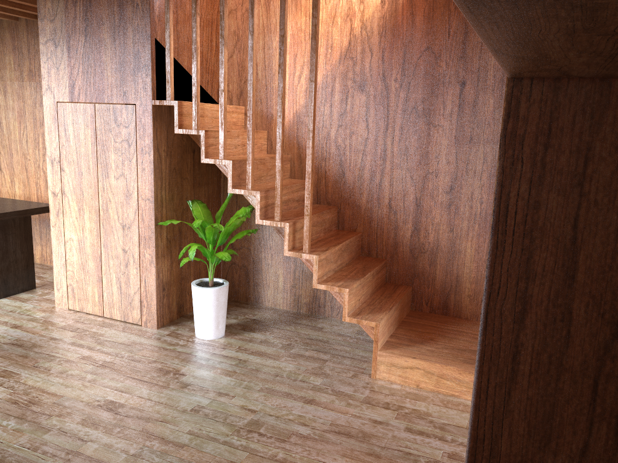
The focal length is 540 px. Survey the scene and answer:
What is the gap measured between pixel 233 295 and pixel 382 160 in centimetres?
172

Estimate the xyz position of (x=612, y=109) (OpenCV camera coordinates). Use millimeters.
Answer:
(172, -73, 313)

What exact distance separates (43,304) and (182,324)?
1208 mm

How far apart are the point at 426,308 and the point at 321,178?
4.03 ft

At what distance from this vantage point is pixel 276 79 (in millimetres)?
4021

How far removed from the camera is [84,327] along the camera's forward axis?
3792 mm

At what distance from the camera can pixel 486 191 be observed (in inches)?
141

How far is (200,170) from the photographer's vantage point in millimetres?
4069

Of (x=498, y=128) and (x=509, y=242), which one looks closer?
(x=509, y=242)

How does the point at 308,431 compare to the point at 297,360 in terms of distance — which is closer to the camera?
the point at 308,431

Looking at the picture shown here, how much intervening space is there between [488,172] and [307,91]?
142 centimetres

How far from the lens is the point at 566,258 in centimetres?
34

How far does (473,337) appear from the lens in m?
3.44

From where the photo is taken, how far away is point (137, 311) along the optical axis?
12.7 ft

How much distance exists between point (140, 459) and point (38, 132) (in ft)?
12.5

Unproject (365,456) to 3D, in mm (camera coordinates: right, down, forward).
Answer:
(219, 1016, 2453)

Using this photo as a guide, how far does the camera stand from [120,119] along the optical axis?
3.62 meters

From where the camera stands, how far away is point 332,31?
3.79 m

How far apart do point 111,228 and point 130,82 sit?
103cm

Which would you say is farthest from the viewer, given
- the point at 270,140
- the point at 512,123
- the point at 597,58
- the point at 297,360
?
the point at 270,140

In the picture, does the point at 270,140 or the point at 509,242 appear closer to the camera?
the point at 509,242

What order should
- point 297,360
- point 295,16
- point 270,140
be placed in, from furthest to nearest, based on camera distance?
1. point 270,140
2. point 295,16
3. point 297,360

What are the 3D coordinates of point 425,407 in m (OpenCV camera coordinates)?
(0.59, 0.94, 2.90)
